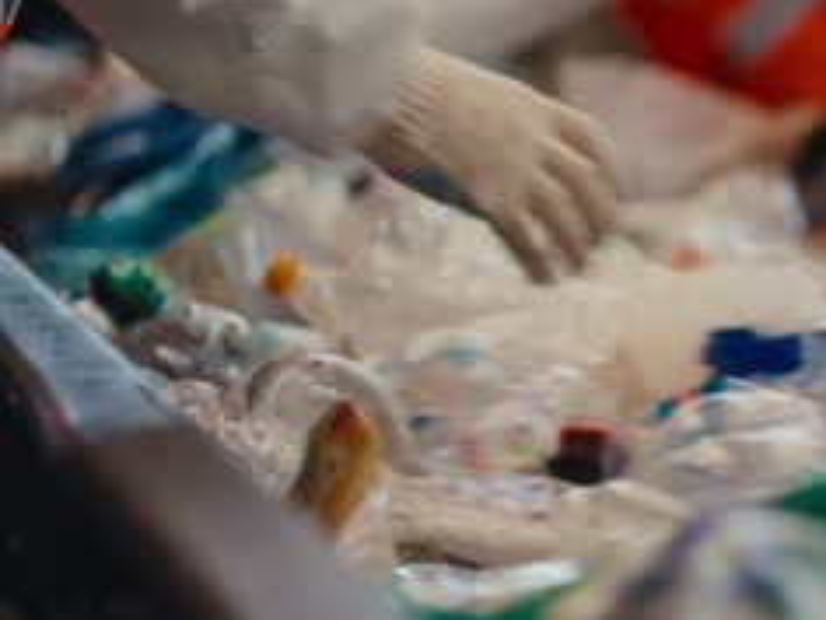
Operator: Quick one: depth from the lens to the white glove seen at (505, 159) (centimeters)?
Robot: I'd say 223.0 cm.
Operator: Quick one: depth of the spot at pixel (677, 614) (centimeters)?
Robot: I'd say 148.5 cm.
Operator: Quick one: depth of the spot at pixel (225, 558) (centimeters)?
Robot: I'd say 151.7 cm.
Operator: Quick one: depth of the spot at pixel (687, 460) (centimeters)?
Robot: I'd say 192.2 cm.
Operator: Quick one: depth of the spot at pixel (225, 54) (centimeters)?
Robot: I'd say 215.8 cm.
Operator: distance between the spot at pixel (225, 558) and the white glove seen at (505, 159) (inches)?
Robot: Just about 29.4 in.
